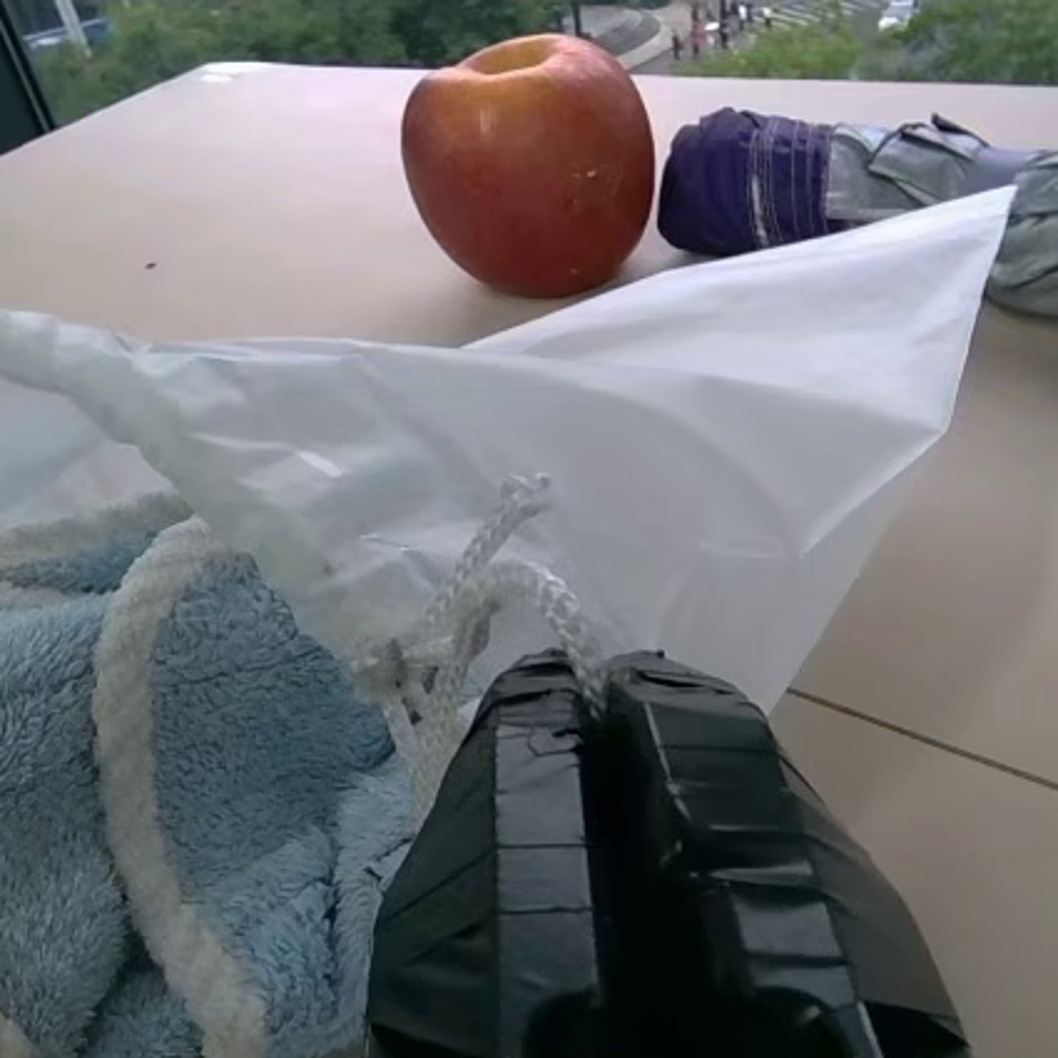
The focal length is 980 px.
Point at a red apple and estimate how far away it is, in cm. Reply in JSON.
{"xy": [526, 138], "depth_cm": 30.4}
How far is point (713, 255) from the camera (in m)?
0.334
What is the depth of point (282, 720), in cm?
14.0
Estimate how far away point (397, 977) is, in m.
0.060
